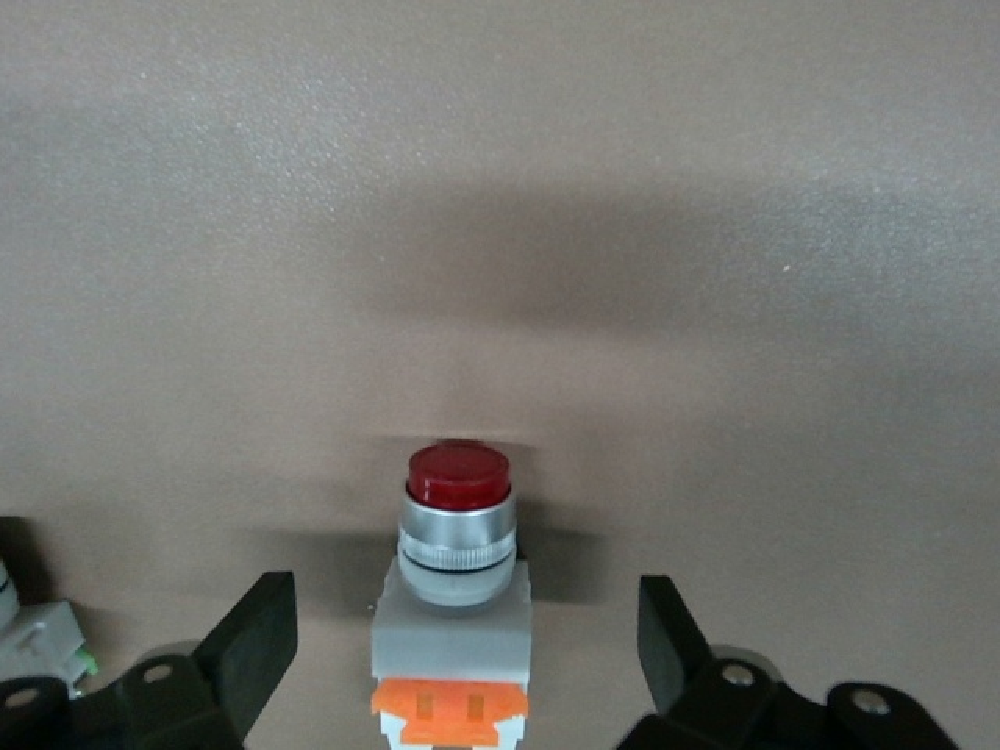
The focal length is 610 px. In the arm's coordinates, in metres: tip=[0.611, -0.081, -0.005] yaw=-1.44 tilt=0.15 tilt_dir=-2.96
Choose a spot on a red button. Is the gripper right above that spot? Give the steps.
Red button: pixel (455, 586)
Where the gripper would land: (467, 610)
Gap right in the picture ≈ 0.000 m
Gap up in the picture ≈ 0.022 m
Picture right, in the arm's axes = (cos(yaw), sin(yaw)) = (cos(-1.44), sin(-1.44)) = (0.130, -0.991)
Picture up, in the arm's axes = (-sin(yaw), cos(yaw)) = (0.991, 0.130)
Move = gap right · picture right + gap up · picture up = 0.000 · (0.130, -0.991) + 0.022 · (0.991, 0.130) = (0.022, 0.003) m
New position = tip + move = (0.611, -0.081) + (0.022, 0.003) = (0.633, -0.078) m
Distance to move = √(0.022² + 0.003²) = 0.022 m
Lined up (within 0.02 m)? 0.022 ≥ 0.02, so no
